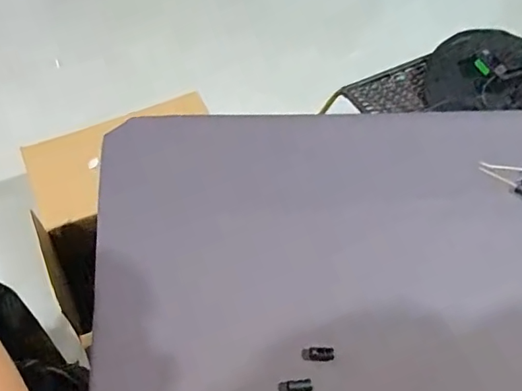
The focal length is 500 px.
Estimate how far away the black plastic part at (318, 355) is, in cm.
39.1
